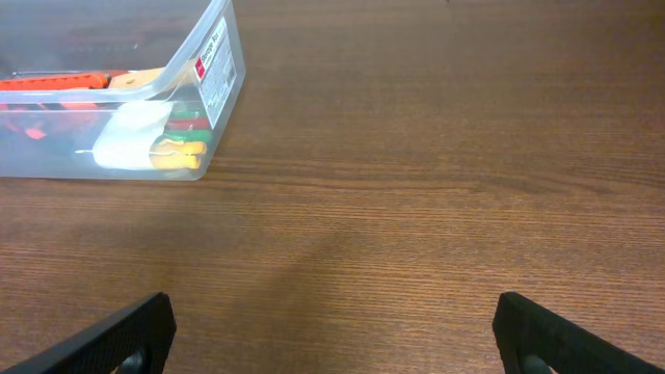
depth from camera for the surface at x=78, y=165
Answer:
11.0 inches
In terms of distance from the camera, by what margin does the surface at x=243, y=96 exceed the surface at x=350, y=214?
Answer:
4.0 inches
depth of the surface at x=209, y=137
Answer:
11.3 inches
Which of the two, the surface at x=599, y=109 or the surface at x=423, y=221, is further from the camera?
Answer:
The surface at x=599, y=109
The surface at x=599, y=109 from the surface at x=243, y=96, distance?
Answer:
13.6 inches
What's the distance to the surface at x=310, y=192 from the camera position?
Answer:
10.6 inches
